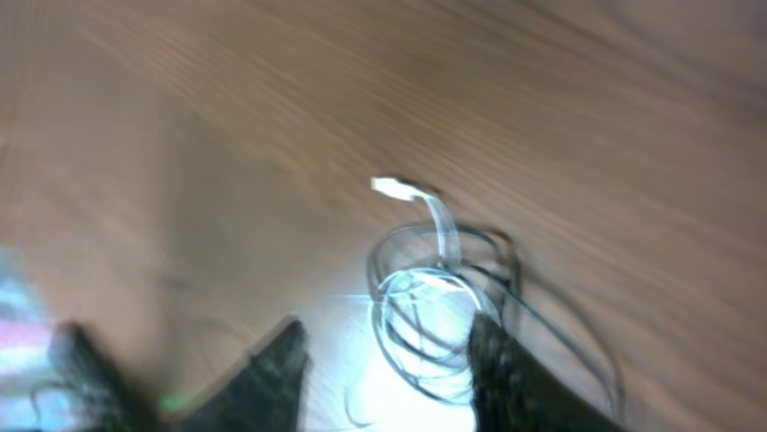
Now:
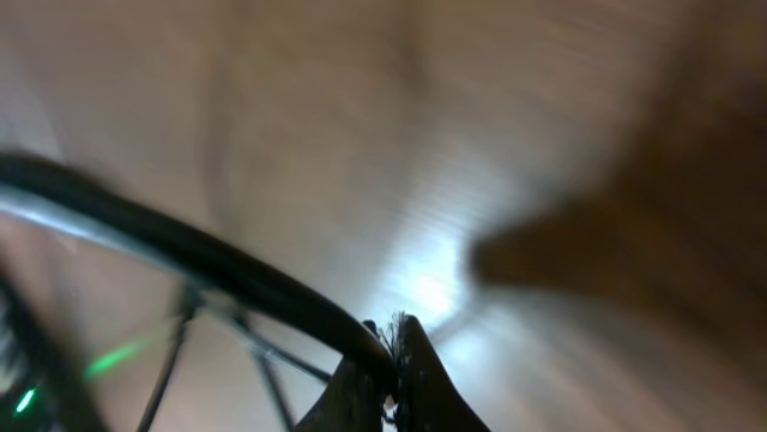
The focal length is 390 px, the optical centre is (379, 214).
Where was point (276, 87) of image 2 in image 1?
[334, 177]
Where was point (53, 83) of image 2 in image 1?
[191, 201]
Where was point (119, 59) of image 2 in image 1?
[248, 180]
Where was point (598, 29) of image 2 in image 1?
[427, 146]
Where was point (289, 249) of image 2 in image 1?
[340, 238]
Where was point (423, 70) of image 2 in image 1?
[386, 162]
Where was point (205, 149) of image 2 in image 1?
[297, 209]
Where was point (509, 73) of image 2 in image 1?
[409, 159]
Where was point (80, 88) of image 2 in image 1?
[215, 199]
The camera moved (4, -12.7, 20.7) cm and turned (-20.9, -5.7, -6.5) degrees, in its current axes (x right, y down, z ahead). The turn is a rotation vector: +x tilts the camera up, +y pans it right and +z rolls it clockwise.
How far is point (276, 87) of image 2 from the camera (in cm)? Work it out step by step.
Same point in image 1: (334, 177)
Lens distortion: small
With the camera's turn undone = (334, 177) rotated by (20.9, 5.7, 6.5) degrees = (384, 19)
Parallax in x = 384 - 276 = 108 px
Pixels from centre = 384 - 379 = 5 px
Depth = (focal length * move right - pixels from centre * move ahead) / parallax = (390 * 4 - 5 * 20.7) / 108 = (1560 - 103.5) / 108 = 1456.5 / 108 = 13.5 cm
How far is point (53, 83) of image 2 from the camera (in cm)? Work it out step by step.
Same point in image 1: (191, 201)
Lens distortion: small
With the camera's turn undone = (191, 201) rotated by (20.9, 5.7, 6.5) degrees = (233, 33)
Parallax in x = 233 - 53 = 180 px
Pixels from centre = 233 - 379 = -146 px
Depth = (focal length * move right - pixels from centre * move ahead) / parallax = (390 * 4 - (-146) * 20.7) / 180 = (1560 - (-3022.2)) / 180 = 4582.2 / 180 = 25.5 cm
